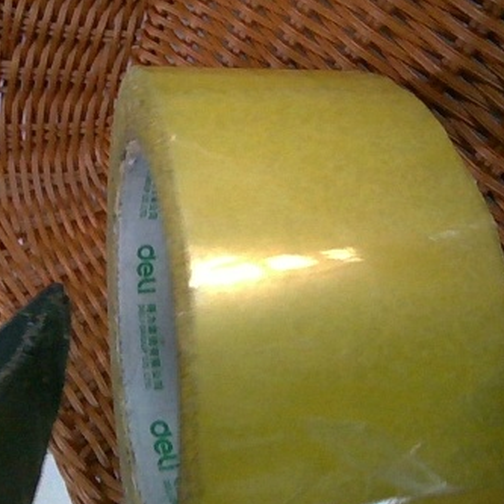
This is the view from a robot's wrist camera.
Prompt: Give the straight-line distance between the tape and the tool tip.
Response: 2.5 cm from the fingertips.

